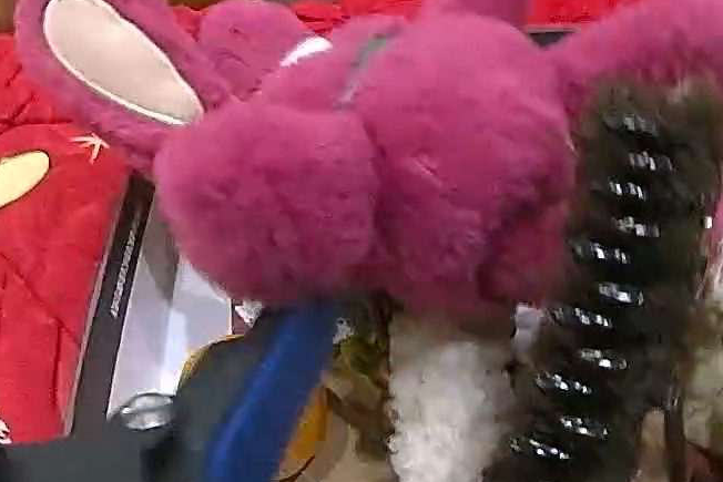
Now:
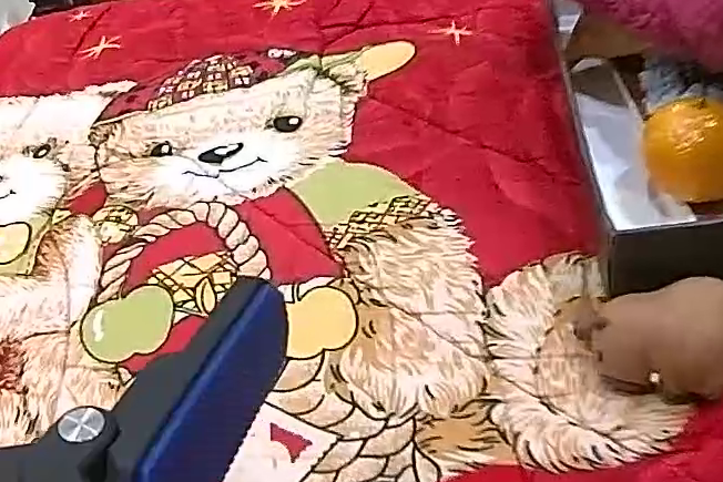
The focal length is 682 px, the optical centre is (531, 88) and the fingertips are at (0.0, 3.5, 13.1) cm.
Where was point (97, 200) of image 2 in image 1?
out of view
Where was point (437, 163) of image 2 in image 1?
[10, 349]
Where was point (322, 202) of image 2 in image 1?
out of view
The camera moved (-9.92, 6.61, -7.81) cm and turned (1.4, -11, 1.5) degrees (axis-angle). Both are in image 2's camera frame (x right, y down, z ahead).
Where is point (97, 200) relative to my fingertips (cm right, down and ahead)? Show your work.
Match in image 1: out of view, so can't triangulate
Estimated depth: about 25.2 cm
Right of the camera: about -19.0 cm
Down from the camera: about 4.9 cm
From the fingertips = (right, down, depth) - fingertips = (-19.0, 4.9, 25.2) - (0.0, 3.5, 13.1) = (-19.0, 1.4, 12.1) cm
Would the fingertips close on that exact spot? no
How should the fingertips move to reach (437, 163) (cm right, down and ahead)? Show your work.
Match in image 1: (10, 349)
Lens distortion: too large to triangulate
Estimated depth: about 27.1 cm
Right of the camera = (x - centre x) * depth / focal length = (437 - 531) * 27.1 / 682 = -3.7 cm
Down from the camera = (y - centre y) * depth / focal length = (163 - 88) * 27.1 / 682 = 3.0 cm
From the fingertips = (right, down, depth) - fingertips = (-3.7, 3.0, 27.1) - (0.0, 3.5, 13.1) = (-3.7, -0.5, 14.0) cm
Would the fingertips close on that exact spot? no
